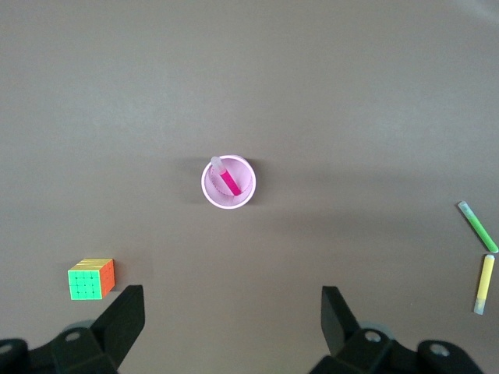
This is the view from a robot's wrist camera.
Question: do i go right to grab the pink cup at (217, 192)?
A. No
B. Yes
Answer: A

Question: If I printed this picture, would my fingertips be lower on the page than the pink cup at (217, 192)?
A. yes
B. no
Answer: A

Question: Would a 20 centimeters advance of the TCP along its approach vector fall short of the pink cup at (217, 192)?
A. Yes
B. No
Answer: A

